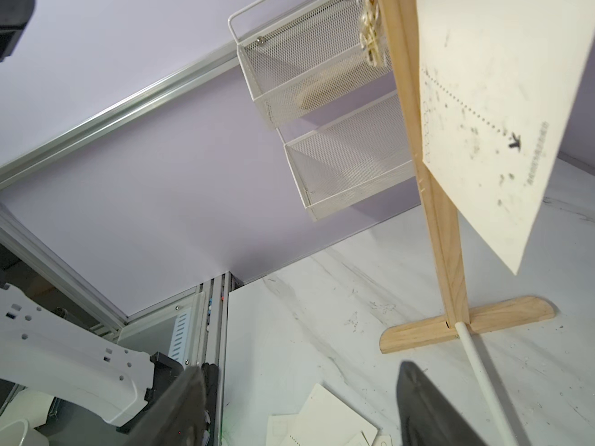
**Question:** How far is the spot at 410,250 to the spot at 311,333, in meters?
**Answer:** 0.228 m

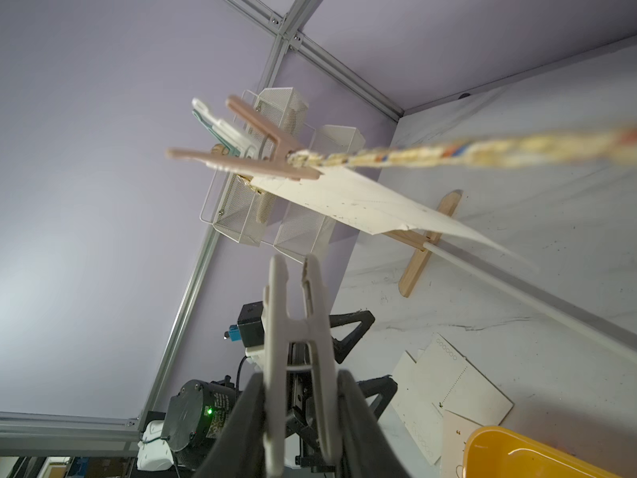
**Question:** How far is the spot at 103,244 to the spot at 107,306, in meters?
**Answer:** 0.139 m

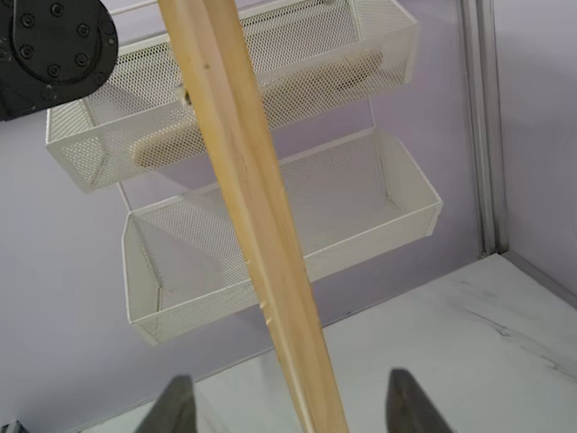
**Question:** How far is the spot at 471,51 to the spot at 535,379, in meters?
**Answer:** 0.365 m

